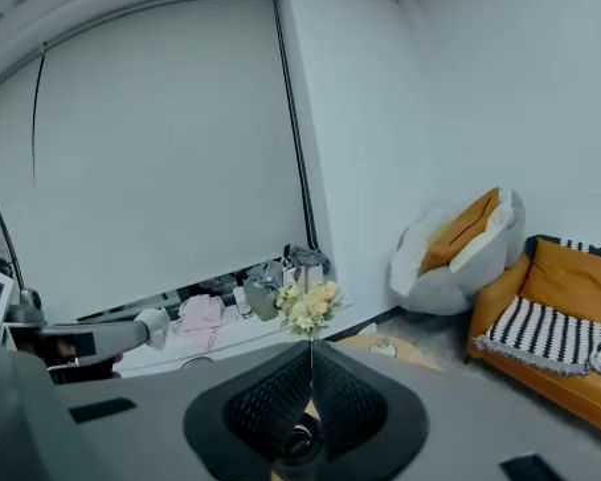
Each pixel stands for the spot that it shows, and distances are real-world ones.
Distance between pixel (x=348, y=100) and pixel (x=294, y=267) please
About 96.9 cm.
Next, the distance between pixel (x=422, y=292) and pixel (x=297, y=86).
About 124.7 cm.
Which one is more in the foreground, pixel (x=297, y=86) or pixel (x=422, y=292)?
Pixel (x=422, y=292).
